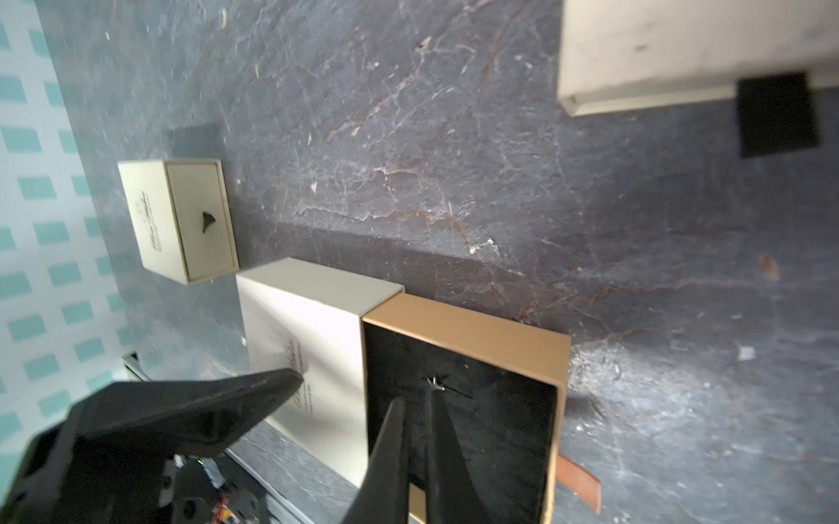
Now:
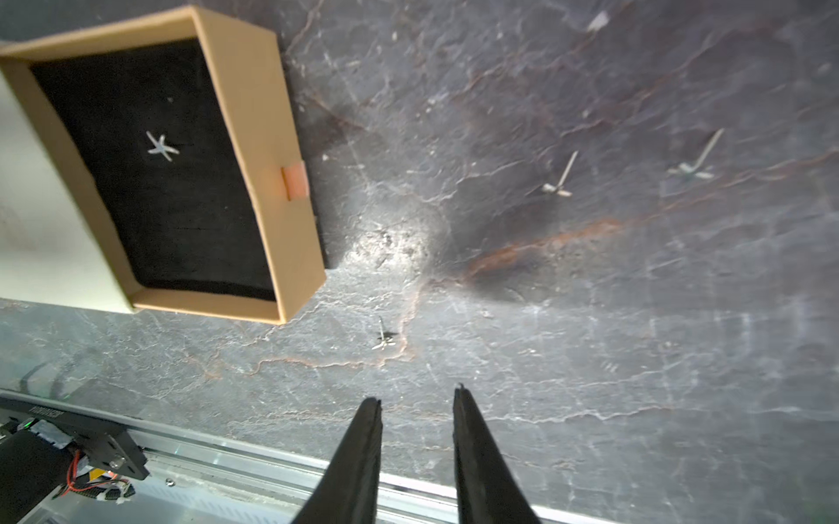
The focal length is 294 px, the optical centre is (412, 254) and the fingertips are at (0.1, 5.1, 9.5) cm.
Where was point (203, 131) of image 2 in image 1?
[488, 397]
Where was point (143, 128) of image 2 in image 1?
[431, 369]
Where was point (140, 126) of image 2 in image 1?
[429, 366]
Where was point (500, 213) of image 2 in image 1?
out of view
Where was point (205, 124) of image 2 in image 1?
[492, 394]
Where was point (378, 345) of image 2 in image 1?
out of view
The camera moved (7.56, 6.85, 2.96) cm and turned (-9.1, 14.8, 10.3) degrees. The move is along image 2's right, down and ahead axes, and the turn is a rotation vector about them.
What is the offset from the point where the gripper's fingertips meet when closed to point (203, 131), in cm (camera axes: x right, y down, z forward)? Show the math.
Match in image 1: (488, 397)
Lens distortion: small
With the camera's turn undone = (488, 397) rotated by (9.1, -14.8, -10.3) degrees = (427, 331)
Shift in x = 427 - 203 = 224 px
Pixels from centre = 427 - 412 = 15 px
Depth = (focal length * move right - pixels from centre * move ahead) / shift = (294 * 7.56 - 15 * 2.96) / 224 = (2222.64 - 44.4) / 224 = 2178.24 / 224 = 9.7 cm
Right of the camera ≈ -6.9 cm
Down from the camera ≈ -3.8 cm
Offset = (right, down, depth) - fingertips = (-6.9, -3.8, 9.7) - (0.1, 5.1, 9.5) = (-7.0, -8.9, 0.2) cm
Between the fingers? no
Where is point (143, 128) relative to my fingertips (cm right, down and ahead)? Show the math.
Match in image 1: (431, 369)
Lens distortion: small
With the camera's turn undone = (431, 369) rotated by (9.1, -14.8, -10.3) degrees = (371, 320)
Shift in x = 371 - 143 = 228 px
Pixels from centre = 371 - 412 = -41 px
Depth = (focal length * move right - pixels from centre * move ahead) / shift = (294 * 7.56 - (-41) * 2.96) / 228 = (2222.64 - (-121.36)) / 228 = 2344 / 228 = 10.3 cm
Right of the camera ≈ -9.4 cm
Down from the camera ≈ -4.1 cm
Offset = (right, down, depth) - fingertips = (-9.4, -4.1, 10.3) - (0.1, 5.1, 9.5) = (-9.5, -9.2, 0.8) cm
Between the fingers? no
